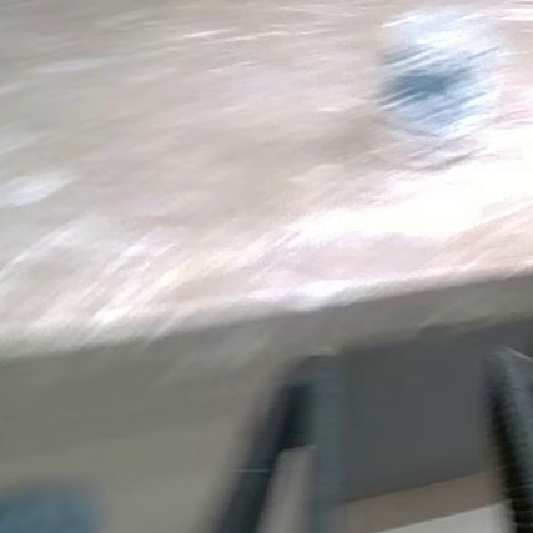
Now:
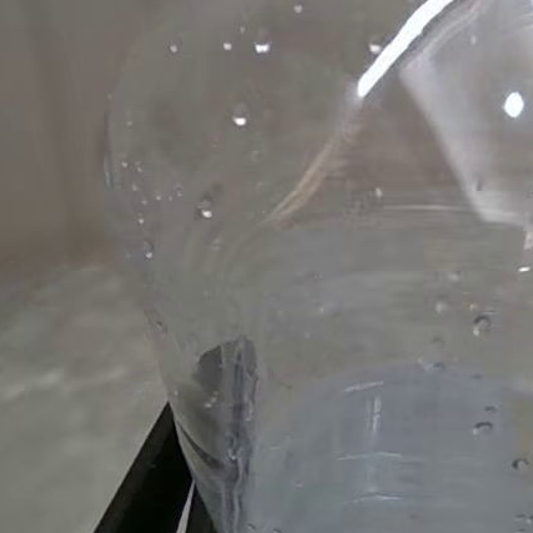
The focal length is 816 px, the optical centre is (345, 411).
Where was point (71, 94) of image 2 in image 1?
out of view
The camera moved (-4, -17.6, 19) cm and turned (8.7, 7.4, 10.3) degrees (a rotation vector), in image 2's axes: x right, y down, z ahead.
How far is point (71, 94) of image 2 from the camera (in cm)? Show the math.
Match in image 1: out of view, so can't triangulate
Estimated depth ≈ 55.4 cm
